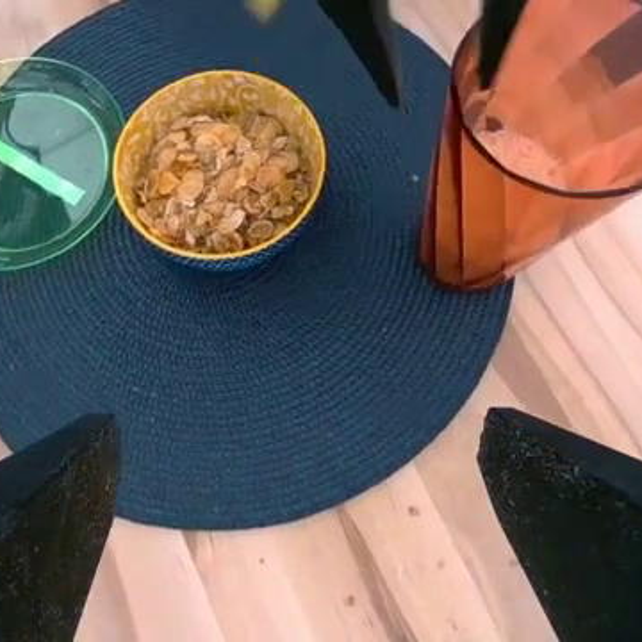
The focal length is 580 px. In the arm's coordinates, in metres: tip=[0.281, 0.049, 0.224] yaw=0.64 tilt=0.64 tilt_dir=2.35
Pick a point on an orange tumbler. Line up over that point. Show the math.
Orange tumbler: pixel (560, 145)
Spot straight below the gripper: (316, 465)
Error right in the picture ≈ 0.126 m
Error up in the picture ≈ 0.151 m
Picture right, in the arm's axes = (cos(yaw), sin(yaw)) = (cos(0.64), sin(0.64)) = (0.802, 0.597)
Picture up, in the arm's axes = (-sin(yaw), cos(yaw)) = (-0.597, 0.802)
Move = error right × picture right + error up × picture up = 0.126 × (0.802, 0.597) + 0.151 × (-0.597, 0.802) = (0.011, 0.196) m
Target = tip + move = (0.281, 0.049) + (0.011, 0.196) = (0.292, 0.245) m
Length of the move = √(0.011² + 0.196²) = 0.196 m
Lined up to begin with (within 0.02 m)? 0.196 ≥ 0.02, so no
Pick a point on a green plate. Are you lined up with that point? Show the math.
Green plate: pixel (13, 161)
Spot straight below the gripper: (316, 465)
Error right in the picture ≈ -0.203 m
Error up in the picture ≈ 0.205 m
Picture right, in the arm's axes = (cos(yaw), sin(yaw)) = (cos(0.64), sin(0.64)) = (0.802, 0.597)
Picture up, in the arm's axes = (-sin(yaw), cos(yaw)) = (-0.597, 0.802)
Move = error right × picture right + error up × picture up = -0.203 × (0.802, 0.597) + 0.205 × (-0.597, 0.802) = (-0.285, 0.043) m
Target = tip + move = (0.281, 0.049) + (-0.285, 0.043) = (-0.004, 0.092) m
Length of the move = √((-0.285)² + 0.043²) = 0.288 m
Lined up (within 0.02 m)? 0.288 ≥ 0.02, so no
